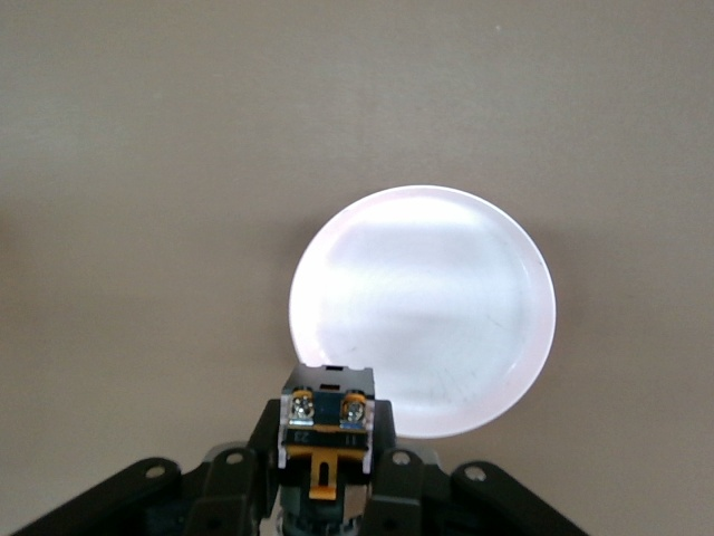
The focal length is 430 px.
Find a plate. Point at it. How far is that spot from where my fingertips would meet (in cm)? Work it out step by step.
Where the fingertips would meet: at (331, 427), depth ≈ 16.4 cm
Plate: at (422, 285), depth ≈ 31.2 cm
Forward = object depth - fingertip depth = 31.2 - 16.4 = 14.8 cm
Right of the fingertips ≈ 5.6 cm
Down from the fingertips ≈ -4.9 cm
Straight-line distance = √(forward² + right² + down²) = √(14.8² + 5.6² + (-4.9)²) = 16.6 cm
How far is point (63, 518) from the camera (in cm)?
9.4
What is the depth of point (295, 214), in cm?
31.8
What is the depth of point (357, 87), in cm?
29.4
